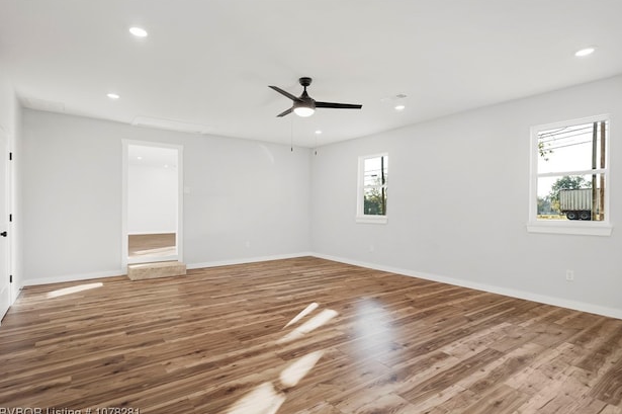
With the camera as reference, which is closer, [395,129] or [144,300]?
[144,300]

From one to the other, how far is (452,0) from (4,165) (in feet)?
15.0

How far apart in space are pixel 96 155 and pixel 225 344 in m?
4.47

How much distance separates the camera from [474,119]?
5030 mm

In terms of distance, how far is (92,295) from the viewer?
4.47 m

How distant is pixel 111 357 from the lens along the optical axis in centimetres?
259

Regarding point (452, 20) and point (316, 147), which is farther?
point (316, 147)

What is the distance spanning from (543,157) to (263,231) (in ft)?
17.6

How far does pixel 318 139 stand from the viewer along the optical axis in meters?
7.24

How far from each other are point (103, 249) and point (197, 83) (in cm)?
351

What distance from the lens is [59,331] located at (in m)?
3.13

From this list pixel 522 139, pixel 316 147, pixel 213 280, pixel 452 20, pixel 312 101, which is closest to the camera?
pixel 452 20

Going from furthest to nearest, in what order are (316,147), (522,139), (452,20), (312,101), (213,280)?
(316,147) > (213,280) > (522,139) > (312,101) > (452,20)

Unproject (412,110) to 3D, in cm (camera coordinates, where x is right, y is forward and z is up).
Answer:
(157, 512, 149)

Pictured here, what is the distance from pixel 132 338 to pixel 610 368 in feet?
12.9

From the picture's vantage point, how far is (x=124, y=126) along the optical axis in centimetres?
583

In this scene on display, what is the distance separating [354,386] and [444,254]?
3.73 metres

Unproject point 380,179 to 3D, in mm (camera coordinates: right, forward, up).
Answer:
(1420, 6712, 556)

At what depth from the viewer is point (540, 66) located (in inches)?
138

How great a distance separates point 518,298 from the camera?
444cm

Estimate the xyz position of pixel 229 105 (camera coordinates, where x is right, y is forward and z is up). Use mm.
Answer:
(-1216, 4870, 1500)

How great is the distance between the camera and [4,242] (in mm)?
3423

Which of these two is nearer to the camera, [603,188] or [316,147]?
[603,188]
